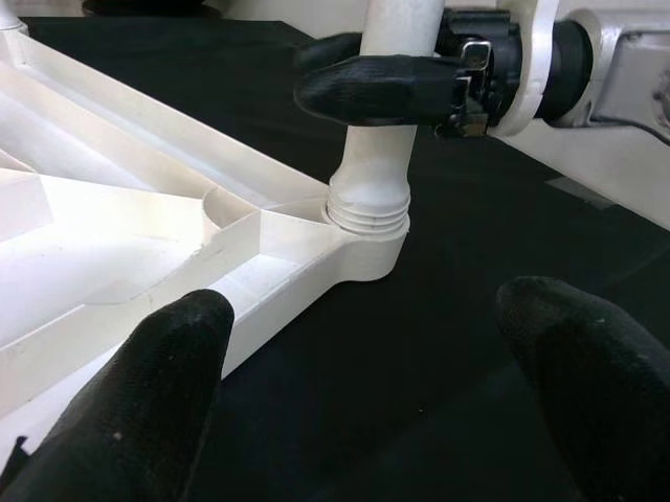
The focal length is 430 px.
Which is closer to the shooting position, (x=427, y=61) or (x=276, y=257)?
(x=427, y=61)

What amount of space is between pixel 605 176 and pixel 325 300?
15.42 inches

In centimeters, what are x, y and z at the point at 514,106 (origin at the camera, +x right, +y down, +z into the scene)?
(8.9, -7.3, 21.3)

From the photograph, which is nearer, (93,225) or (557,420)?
(557,420)

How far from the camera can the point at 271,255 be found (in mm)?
269

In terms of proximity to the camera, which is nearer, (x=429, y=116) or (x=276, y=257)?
(x=429, y=116)

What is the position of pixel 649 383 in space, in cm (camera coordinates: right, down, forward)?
(4.6, 2.0, 6.2)

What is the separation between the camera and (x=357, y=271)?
0.282 m

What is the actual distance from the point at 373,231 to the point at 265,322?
87mm

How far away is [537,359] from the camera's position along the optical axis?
3.29 inches

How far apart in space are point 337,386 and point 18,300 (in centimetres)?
17.6

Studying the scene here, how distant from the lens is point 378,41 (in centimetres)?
20.8

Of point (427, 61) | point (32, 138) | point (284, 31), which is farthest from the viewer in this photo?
point (284, 31)

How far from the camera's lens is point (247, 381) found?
21.9 cm

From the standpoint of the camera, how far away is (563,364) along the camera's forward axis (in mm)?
76

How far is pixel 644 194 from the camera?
450 millimetres

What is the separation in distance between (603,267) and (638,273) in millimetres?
31

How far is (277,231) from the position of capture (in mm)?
261

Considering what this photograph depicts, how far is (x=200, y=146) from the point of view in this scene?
14.12 inches

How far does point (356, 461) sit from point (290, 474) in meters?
0.031

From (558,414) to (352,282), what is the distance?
0.214 meters

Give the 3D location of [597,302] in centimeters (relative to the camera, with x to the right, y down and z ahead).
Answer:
(4.8, 1.0, 7.8)

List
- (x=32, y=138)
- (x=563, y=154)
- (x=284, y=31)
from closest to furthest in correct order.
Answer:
(x=32, y=138)
(x=563, y=154)
(x=284, y=31)
